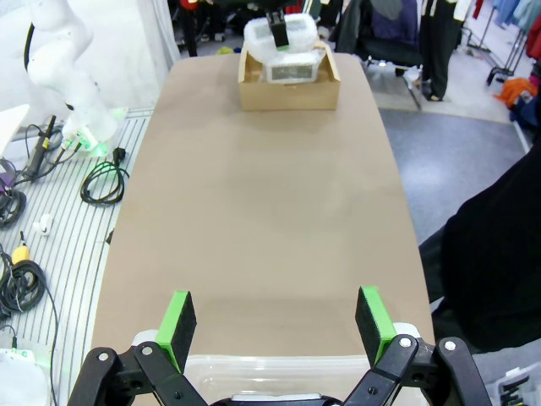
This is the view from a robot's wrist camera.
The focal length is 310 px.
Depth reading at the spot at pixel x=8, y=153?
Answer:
103.5 centimeters
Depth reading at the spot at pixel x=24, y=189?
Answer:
81.9 centimeters
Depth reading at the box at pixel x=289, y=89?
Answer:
68.9 centimeters
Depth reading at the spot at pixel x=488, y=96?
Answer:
235.1 centimeters
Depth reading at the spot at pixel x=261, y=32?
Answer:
57.0 centimeters
